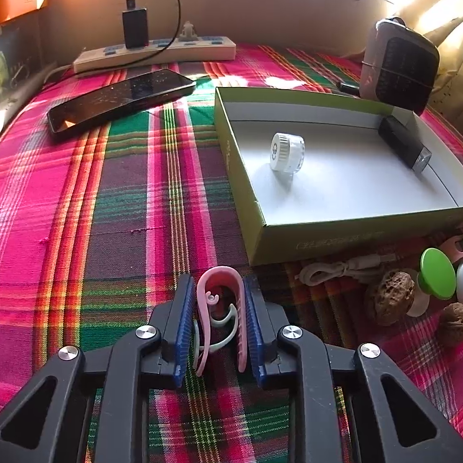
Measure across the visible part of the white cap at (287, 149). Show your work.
Real size ≈ 2.6 cm
Edges: (285, 172), (289, 134)
Apparent size = √((289 − 285)² + (172 − 134)²) = 38 px
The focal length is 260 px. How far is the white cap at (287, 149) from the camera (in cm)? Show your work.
Distance from the camera = focal length × real size ÷ apparent size = 260 × 2.6 ÷ 38 = 17.8 cm
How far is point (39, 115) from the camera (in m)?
0.238
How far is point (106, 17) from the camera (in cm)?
36.7
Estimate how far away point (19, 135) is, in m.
0.214
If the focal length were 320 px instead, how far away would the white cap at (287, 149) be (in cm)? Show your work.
Distance from the camera = focal length × real size ÷ apparent size = 320 × 2.6 ÷ 38 = 21.9 cm
